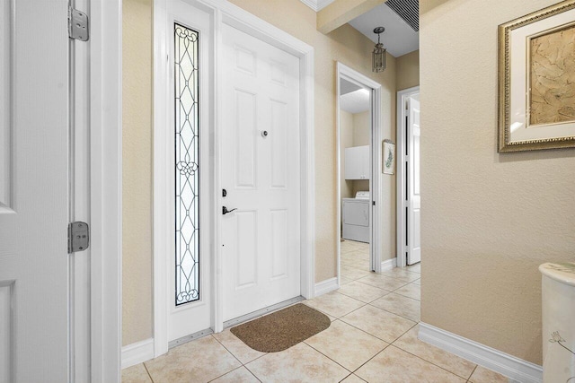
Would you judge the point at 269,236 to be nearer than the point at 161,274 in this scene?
No

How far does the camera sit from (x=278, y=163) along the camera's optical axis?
8.04ft

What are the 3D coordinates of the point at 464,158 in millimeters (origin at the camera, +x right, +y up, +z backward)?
(1112, 209, -1717)

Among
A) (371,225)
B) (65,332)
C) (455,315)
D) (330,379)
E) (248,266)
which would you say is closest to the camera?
(65,332)

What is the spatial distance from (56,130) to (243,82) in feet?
5.23

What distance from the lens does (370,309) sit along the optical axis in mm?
2363

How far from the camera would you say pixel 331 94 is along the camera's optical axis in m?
2.79

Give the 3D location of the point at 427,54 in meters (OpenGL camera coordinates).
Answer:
(0.96, 0.95, -1.88)

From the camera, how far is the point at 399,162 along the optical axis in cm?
365

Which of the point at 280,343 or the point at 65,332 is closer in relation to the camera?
the point at 65,332

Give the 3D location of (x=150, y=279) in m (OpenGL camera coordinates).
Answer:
(-0.85, -0.55, -1.69)

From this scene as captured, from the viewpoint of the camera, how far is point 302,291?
2.62m

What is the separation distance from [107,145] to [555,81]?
2089 millimetres

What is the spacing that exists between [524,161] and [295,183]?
1.64 m

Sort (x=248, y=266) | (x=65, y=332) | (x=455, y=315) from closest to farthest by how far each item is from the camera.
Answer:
(x=65, y=332) → (x=455, y=315) → (x=248, y=266)

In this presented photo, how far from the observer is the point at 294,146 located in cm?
257

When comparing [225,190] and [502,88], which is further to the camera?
[225,190]

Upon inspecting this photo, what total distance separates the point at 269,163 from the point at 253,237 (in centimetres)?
64

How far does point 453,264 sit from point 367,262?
7.40 feet

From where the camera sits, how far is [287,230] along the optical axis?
2.54m

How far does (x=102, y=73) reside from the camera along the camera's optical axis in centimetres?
91

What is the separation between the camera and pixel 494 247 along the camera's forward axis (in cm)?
160

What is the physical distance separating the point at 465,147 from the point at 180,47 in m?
1.99
